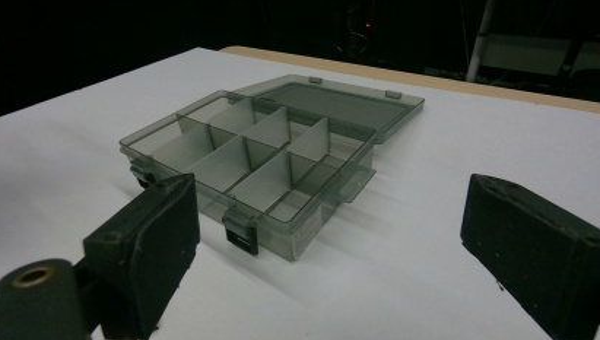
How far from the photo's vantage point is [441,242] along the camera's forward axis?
0.222 m

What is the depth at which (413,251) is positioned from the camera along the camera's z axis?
0.713 ft

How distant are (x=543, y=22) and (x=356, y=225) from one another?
1.798 meters

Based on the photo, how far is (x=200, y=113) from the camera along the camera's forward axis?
350 mm

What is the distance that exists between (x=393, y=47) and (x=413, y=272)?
5.599 feet

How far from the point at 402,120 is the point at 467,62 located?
1.546 meters

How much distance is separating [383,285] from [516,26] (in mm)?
1778

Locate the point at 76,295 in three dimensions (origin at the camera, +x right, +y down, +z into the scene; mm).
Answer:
(-36, 20, 51)

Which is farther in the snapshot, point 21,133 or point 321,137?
point 21,133

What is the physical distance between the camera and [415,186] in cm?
27.2

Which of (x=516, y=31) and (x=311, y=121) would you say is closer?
(x=311, y=121)

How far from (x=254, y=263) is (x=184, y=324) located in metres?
0.056

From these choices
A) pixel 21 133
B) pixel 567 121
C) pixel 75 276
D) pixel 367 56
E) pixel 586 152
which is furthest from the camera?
pixel 367 56

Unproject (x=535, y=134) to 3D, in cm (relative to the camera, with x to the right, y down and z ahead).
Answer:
(24.0, -3.6, 32.0)

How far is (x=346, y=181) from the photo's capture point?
227mm

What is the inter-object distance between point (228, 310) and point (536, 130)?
0.343m

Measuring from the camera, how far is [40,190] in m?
0.305

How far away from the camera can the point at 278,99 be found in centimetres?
41.7

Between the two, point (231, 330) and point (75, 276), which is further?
point (231, 330)

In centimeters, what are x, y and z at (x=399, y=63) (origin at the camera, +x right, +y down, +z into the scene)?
(53.7, -57.6, 170.5)

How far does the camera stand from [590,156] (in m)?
0.286

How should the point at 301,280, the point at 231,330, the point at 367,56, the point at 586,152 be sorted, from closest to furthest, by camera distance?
1. the point at 231,330
2. the point at 301,280
3. the point at 586,152
4. the point at 367,56

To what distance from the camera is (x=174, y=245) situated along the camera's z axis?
75 millimetres
